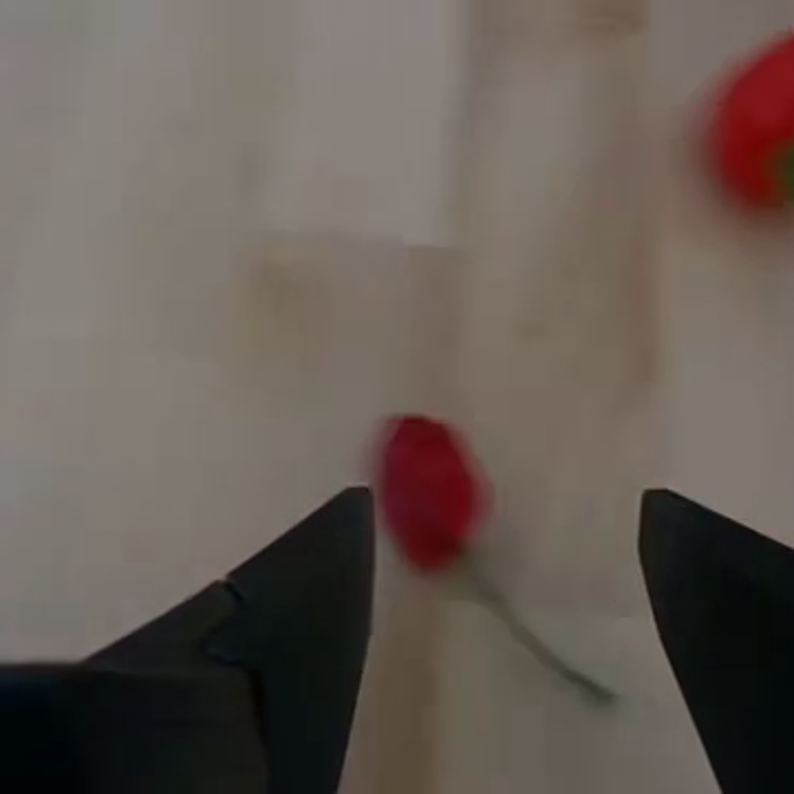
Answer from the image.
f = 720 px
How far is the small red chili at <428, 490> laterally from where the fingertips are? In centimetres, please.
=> My estimate is 1.3 centimetres left.
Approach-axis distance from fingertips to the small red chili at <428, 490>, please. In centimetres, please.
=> It's 2.5 centimetres.
